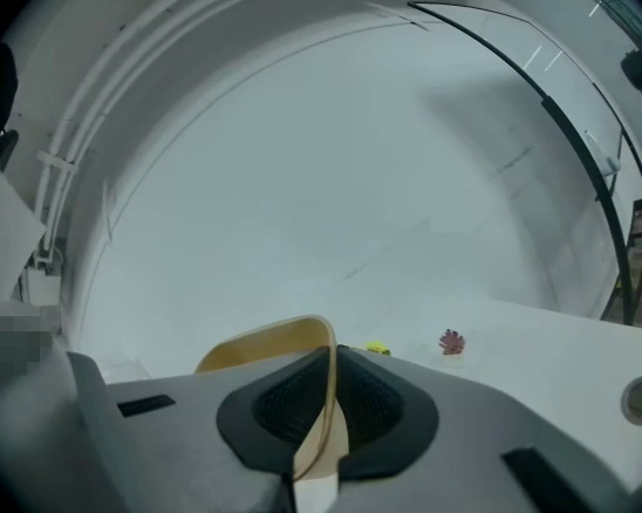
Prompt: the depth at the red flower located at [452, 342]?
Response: 30.7 cm

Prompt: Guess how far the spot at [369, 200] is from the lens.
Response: 52.3 cm

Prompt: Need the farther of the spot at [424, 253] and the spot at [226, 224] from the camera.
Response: the spot at [226, 224]

